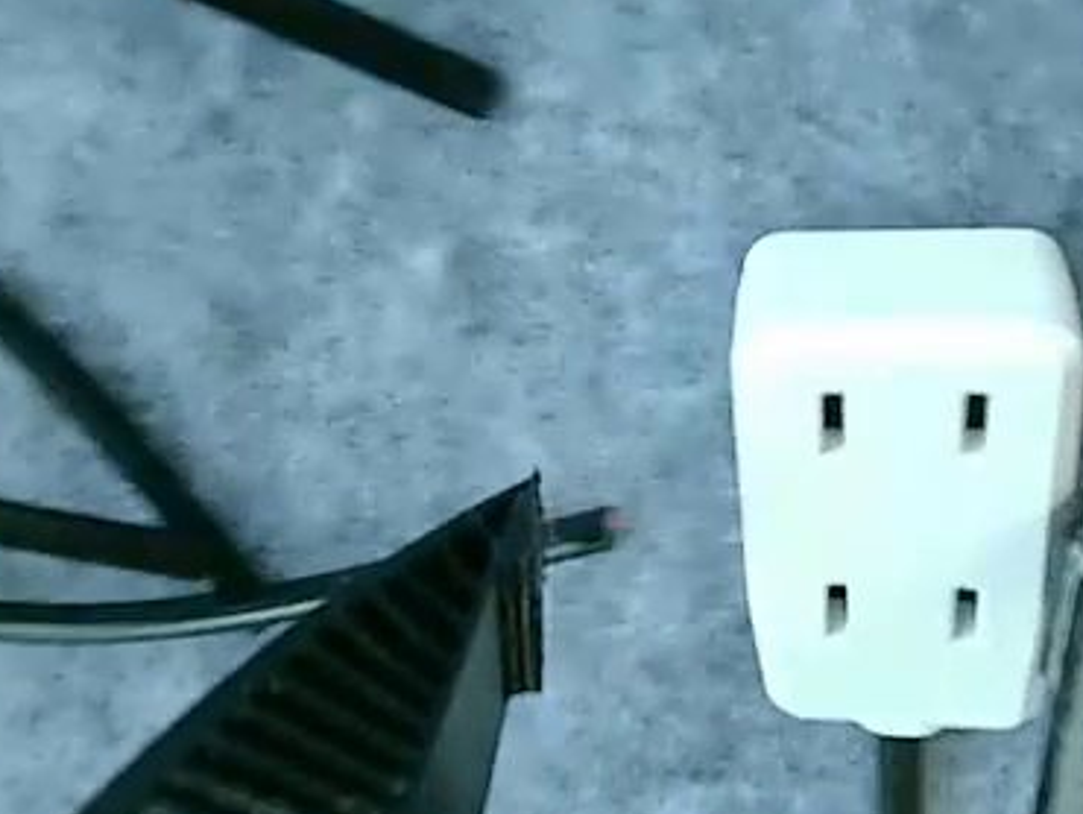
1. distance camera the double socket block near [905, 373]
Report lengths in centimeters.
11.2 centimeters
2. What is the longest dimension of the double socket block near [905, 373]? Report lengths in centimeters.
5.2 centimeters
3. Let's figure out how wide the double socket block near [905, 373] is. Report lengths in centimeters.
2.9 centimeters
